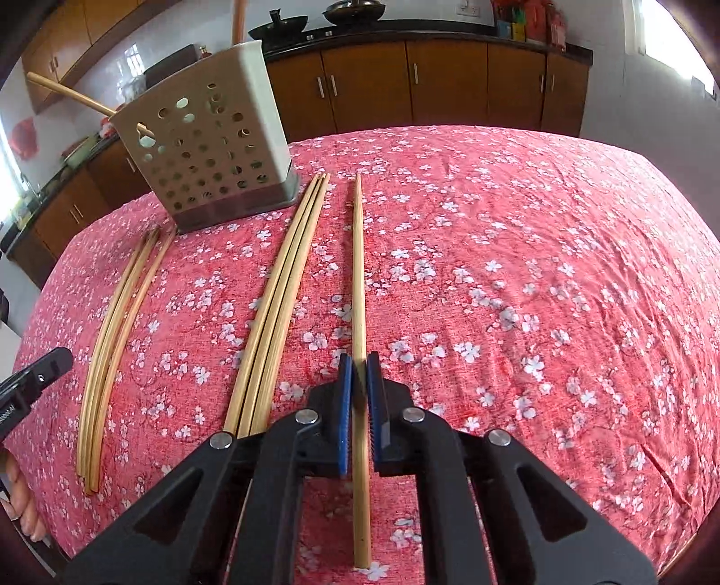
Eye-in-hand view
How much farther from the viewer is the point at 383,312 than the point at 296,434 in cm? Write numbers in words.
Eight centimetres
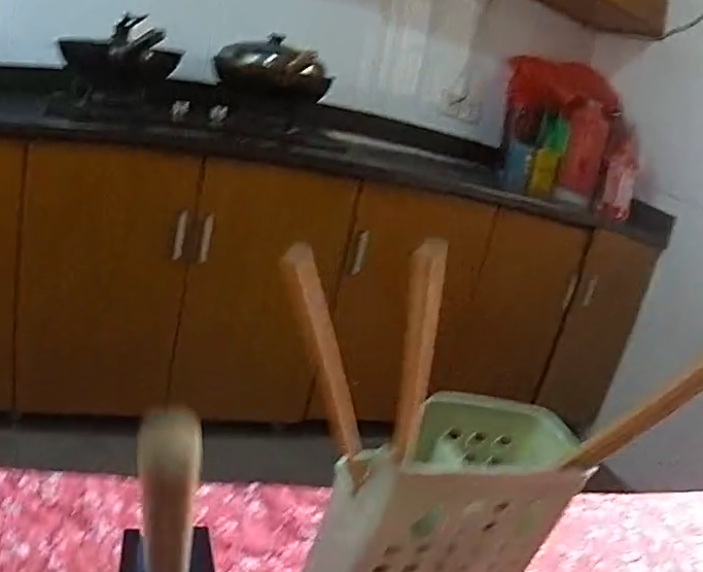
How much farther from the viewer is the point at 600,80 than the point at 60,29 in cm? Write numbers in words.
Fifty-nine centimetres
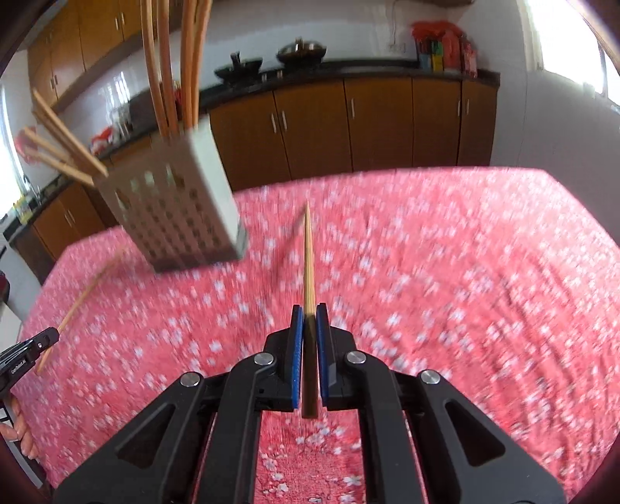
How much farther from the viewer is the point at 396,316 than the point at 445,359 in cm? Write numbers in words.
Four centimetres
